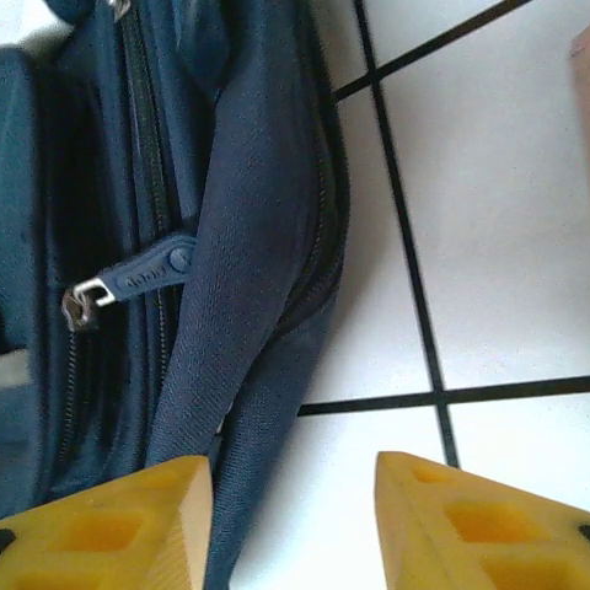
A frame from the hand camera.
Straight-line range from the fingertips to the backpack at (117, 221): 97 millimeters.
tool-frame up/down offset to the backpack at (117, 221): Up: 27 millimeters.
